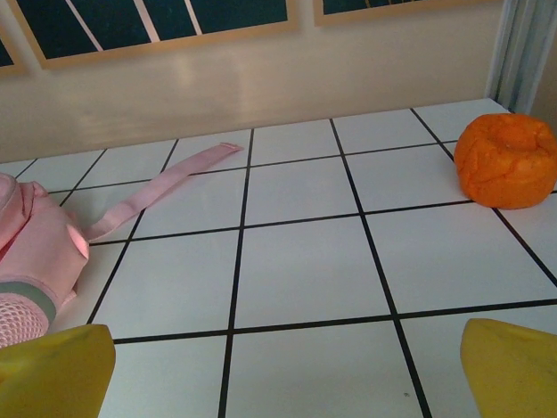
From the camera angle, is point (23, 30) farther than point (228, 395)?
Yes

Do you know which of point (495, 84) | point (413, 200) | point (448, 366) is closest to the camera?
point (448, 366)

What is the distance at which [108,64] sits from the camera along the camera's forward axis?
1.448 ft

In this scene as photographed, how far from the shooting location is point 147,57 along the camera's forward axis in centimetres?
43.7

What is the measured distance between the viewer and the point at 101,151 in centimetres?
46.6

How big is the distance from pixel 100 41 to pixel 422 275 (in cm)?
44.7

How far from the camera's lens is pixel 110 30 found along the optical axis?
42.2 centimetres

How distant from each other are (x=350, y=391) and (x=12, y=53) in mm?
533

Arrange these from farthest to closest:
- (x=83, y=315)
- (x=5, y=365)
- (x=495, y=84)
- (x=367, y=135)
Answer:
(x=495, y=84) > (x=367, y=135) > (x=83, y=315) > (x=5, y=365)

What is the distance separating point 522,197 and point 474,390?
21.5 centimetres

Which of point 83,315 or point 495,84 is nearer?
point 83,315

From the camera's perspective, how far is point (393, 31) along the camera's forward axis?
1.395ft

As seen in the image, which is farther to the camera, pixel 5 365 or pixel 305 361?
pixel 305 361

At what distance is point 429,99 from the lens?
469 mm

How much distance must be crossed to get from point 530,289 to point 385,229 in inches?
3.85

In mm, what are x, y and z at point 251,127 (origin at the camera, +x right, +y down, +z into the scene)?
(-37, -111, 485)

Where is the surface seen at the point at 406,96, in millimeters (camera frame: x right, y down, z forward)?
(170, -149, 467)

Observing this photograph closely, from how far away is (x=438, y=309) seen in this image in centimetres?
20.9

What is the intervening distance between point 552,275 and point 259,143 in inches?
11.86

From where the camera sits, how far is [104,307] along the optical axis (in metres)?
0.24

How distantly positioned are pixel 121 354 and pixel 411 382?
0.17 m

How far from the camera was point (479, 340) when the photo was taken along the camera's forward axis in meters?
0.09

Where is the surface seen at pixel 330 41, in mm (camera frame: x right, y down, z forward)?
(63, -205, 430)
